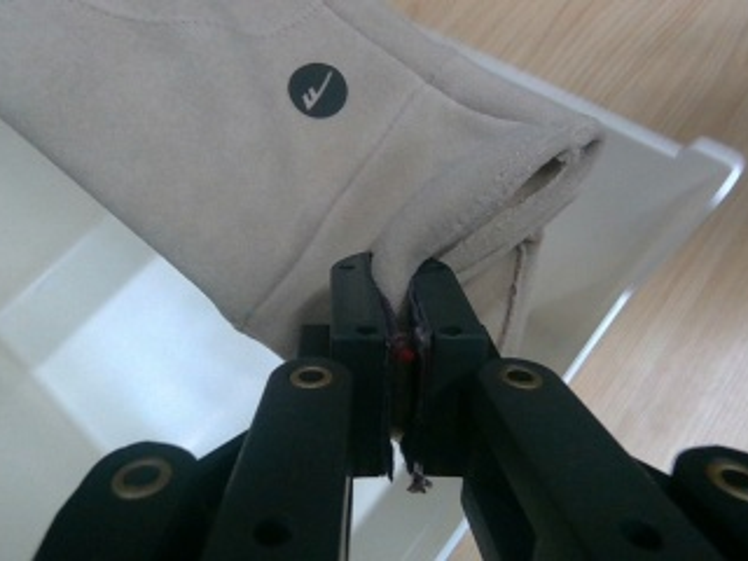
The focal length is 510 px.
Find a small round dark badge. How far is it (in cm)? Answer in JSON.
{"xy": [316, 87], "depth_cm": 16.4}
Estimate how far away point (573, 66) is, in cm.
34.6
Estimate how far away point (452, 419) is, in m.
0.082
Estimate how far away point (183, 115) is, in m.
0.163
